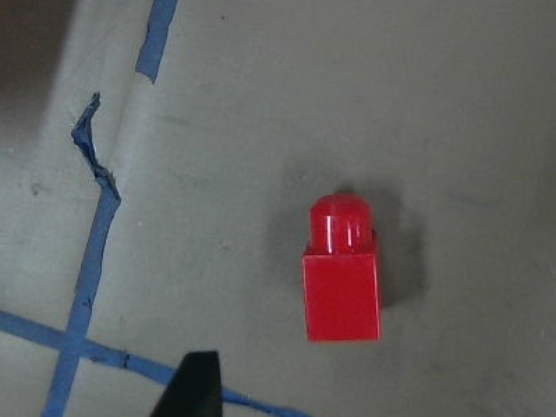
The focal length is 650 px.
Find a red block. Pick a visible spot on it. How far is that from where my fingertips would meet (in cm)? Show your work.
Where the fingertips would meet: pixel (414, 364), depth ~ 16.0 cm
Red block: pixel (340, 274), depth ~ 26.6 cm
Forward = object depth - fingertip depth = 26.6 - 16.0 = 10.6 cm
Right of the fingertips ~ -2.2 cm
Down from the fingertips ~ 0.1 cm
Straight-line distance = sqrt(forward**2 + right**2 + down**2) = sqrt(10.6**2 + (-2.2)**2 + 0.1**2) = 10.8 cm
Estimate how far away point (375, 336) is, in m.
0.27
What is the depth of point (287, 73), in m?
0.29
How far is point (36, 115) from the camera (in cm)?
29.4
